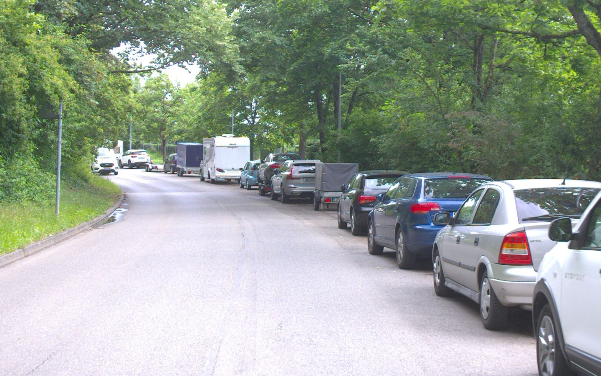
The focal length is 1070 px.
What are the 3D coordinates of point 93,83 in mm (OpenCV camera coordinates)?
(-5546, -2693, 29014)

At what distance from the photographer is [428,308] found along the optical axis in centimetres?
1187

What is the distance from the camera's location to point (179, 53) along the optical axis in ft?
133

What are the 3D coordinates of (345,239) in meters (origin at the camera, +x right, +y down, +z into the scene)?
(1.00, 1.15, 22.62)

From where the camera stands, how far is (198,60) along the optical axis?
1760 inches

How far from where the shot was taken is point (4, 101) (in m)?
22.7

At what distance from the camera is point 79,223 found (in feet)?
79.6

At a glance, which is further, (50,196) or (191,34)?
(191,34)

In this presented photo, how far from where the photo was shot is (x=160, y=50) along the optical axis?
46.5m

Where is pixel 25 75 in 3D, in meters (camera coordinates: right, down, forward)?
(-5.33, -2.11, 20.92)

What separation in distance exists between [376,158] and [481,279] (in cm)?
3015

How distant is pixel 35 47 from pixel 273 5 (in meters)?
21.7

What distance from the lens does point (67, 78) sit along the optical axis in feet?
79.7

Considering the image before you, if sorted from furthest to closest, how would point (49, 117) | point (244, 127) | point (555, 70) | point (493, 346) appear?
1. point (244, 127)
2. point (49, 117)
3. point (555, 70)
4. point (493, 346)

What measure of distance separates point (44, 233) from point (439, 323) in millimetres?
11374

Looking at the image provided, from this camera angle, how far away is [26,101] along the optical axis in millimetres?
21745

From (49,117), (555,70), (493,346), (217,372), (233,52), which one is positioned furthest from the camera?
(233,52)

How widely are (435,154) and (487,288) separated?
21397 millimetres

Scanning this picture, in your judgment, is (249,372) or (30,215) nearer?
(249,372)

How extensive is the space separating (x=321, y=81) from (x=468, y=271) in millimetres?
34279

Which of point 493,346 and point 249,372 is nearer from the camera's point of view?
point 249,372

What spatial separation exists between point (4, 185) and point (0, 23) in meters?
3.96

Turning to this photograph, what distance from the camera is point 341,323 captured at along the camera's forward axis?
10604 mm
